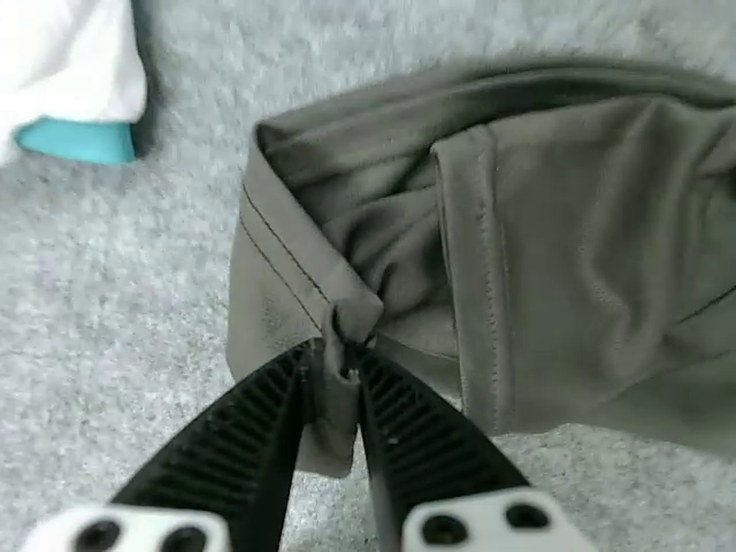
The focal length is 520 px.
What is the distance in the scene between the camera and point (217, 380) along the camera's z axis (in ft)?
0.664

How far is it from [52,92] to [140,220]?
48 millimetres

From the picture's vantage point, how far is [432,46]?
17.0cm

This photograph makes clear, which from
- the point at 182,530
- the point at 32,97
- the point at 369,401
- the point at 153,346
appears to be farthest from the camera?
the point at 153,346

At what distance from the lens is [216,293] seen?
0.634 feet

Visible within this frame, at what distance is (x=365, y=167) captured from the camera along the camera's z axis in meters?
0.171

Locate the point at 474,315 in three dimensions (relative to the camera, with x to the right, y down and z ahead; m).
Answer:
(0.040, 0.016, 0.173)

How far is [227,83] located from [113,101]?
0.036m

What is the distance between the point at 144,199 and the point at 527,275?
0.134m

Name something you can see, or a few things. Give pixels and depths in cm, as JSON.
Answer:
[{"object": "olive shirt", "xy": [575, 265], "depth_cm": 17.4}]

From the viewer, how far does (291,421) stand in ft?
0.354

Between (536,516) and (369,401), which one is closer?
(536,516)

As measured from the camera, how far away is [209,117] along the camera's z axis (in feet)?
0.581

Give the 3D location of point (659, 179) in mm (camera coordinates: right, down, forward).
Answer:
(96, -28, 166)

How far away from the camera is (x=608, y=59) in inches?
6.61

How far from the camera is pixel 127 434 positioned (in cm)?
21.0

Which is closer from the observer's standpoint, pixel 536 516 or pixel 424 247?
pixel 536 516

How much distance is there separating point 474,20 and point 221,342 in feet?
0.469
